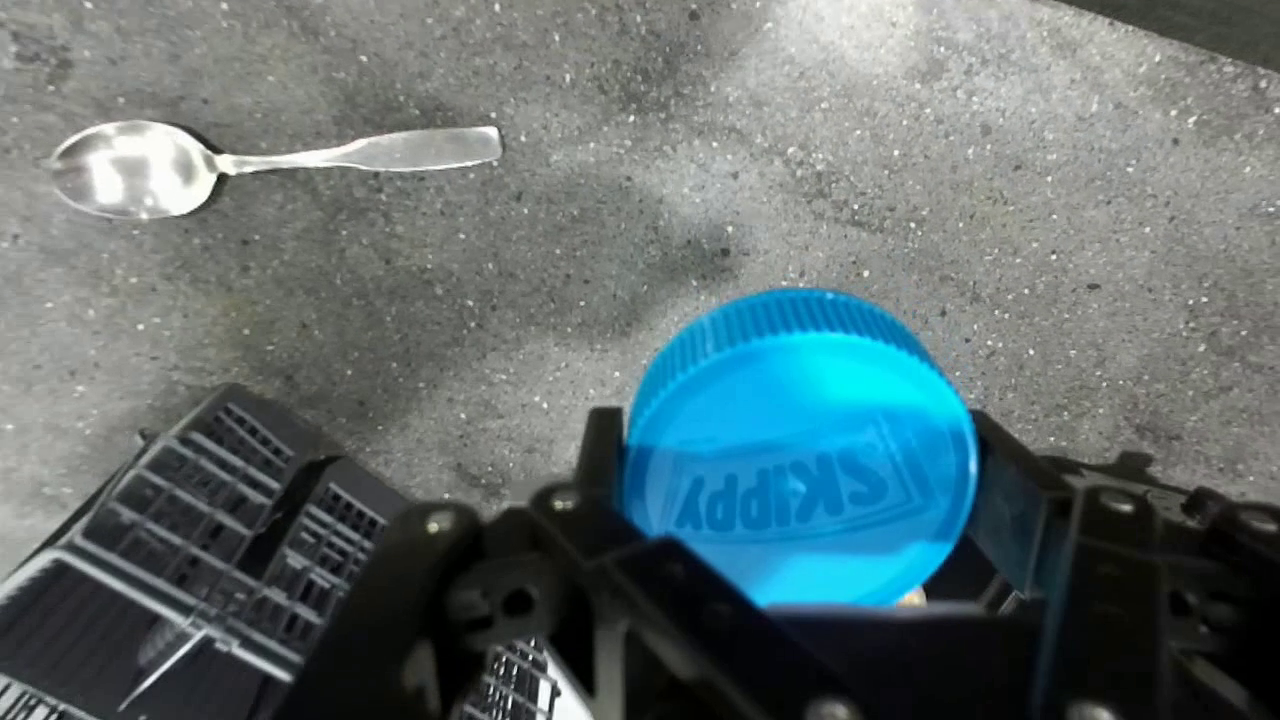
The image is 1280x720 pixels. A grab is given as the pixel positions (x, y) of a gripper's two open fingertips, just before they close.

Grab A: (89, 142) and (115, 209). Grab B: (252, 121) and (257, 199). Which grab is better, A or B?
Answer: B

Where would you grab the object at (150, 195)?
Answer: [[270, 121], [286, 190]]

